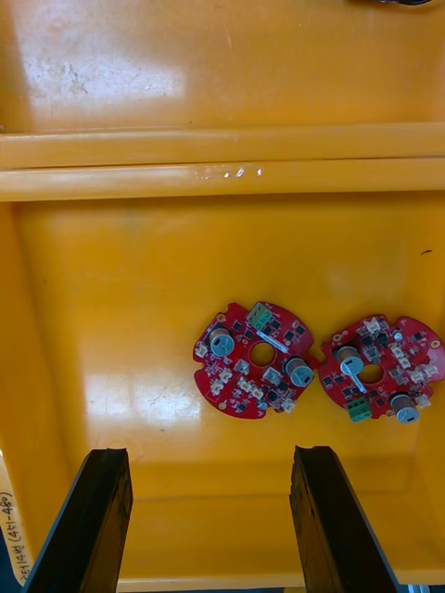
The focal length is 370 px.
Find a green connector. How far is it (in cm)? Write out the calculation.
Location: (361, 409)
Endpoints: (349, 414), (368, 406)
Size in pixels = √((368 − 349)² + (414 − 406)²) = 21 px
Real size ≈ 1.7 cm
Depth = focal length × real size / size in pixels = 370 × 1.7 / 21 = 30.0 cm
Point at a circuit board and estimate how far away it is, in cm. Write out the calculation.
Location: (232, 384)
Endpoints: (200, 362), (312, 359)
Size in pixels = √((312 − 200)² + (362 − 359)²) = 112 px
Real size ≈ 8.6 cm
Depth = focal length × real size / size in pixels = 370 × 8.6 / 112 = 28.4 cm
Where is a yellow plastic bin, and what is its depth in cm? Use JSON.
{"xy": [134, 178], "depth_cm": 17.4}
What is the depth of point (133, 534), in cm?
30.4
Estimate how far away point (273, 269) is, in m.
0.256
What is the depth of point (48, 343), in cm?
27.5
